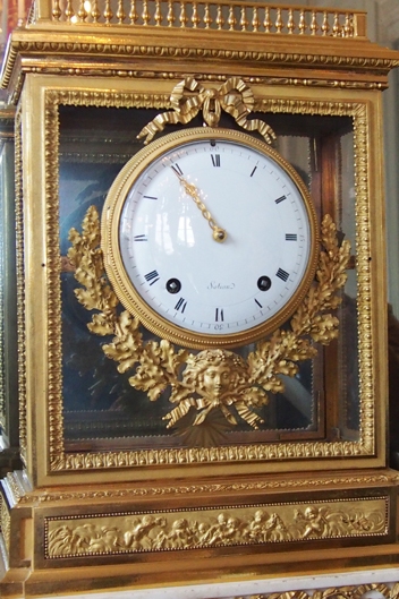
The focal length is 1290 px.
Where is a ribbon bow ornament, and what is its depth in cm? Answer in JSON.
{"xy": [210, 108], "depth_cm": 135.9}
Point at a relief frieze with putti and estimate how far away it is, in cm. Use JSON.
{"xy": [212, 528], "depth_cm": 132.4}
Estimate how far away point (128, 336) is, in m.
1.34
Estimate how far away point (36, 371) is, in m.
1.32
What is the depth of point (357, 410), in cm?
139.4
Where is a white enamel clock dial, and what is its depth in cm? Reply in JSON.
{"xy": [188, 244], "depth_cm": 133.4}
